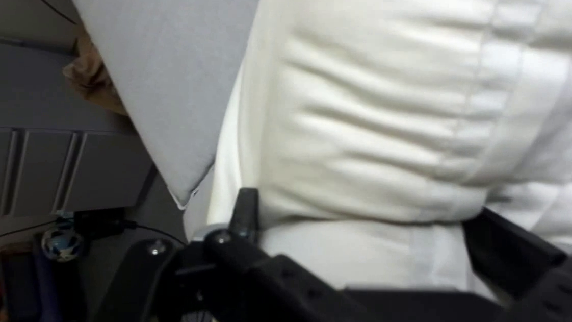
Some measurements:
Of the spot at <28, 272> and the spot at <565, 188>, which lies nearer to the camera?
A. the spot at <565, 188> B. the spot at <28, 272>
A
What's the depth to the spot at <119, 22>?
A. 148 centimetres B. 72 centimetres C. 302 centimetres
B
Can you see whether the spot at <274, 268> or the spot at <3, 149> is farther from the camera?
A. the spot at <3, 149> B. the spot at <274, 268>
A
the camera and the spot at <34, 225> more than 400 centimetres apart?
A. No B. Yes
A
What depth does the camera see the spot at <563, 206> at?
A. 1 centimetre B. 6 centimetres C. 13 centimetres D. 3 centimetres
C
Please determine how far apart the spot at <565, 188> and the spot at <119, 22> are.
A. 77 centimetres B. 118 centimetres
A
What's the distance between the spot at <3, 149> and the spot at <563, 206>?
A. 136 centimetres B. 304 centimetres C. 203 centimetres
A
